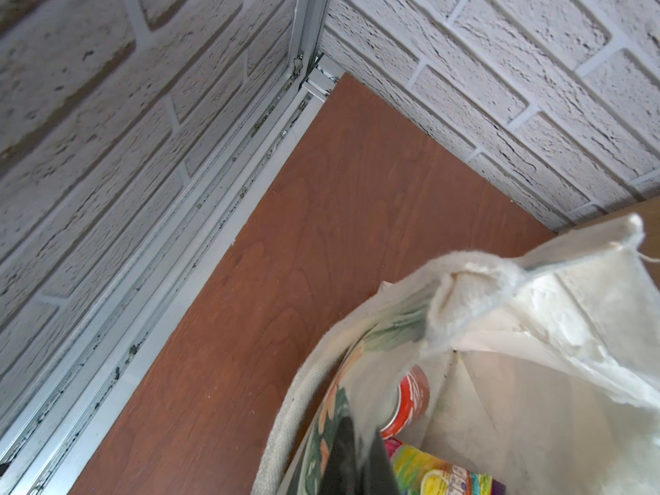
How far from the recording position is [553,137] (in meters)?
0.381

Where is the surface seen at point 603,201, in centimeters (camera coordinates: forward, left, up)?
(41.0, -41.0, 6.4)

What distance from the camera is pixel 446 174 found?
1.445 ft

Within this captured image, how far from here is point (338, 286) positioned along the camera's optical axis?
352 millimetres

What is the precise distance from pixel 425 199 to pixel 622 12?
0.254 m

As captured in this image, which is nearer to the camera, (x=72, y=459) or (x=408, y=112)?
(x=72, y=459)

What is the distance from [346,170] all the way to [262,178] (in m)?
0.107

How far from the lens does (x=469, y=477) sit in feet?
0.579

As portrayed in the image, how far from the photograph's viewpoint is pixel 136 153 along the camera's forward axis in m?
0.256

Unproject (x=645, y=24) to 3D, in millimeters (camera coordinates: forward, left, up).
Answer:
(264, -300, 198)

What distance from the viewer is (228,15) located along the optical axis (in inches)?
10.68

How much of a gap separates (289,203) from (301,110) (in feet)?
0.458

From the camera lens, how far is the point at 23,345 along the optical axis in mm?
253

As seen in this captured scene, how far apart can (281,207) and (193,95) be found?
0.129 m

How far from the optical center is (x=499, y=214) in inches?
17.68

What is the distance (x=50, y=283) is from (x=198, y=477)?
0.192m

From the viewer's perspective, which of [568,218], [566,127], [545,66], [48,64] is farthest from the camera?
[568,218]

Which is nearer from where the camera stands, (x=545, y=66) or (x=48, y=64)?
(x=48, y=64)

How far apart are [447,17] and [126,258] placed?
0.434 metres

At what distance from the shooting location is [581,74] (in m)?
0.317

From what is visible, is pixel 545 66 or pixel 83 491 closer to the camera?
pixel 83 491

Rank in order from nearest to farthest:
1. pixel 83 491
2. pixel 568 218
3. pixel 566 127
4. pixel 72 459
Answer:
pixel 83 491 < pixel 72 459 < pixel 566 127 < pixel 568 218

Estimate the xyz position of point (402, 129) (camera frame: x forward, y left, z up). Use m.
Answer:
(0.440, -0.109, 0.162)
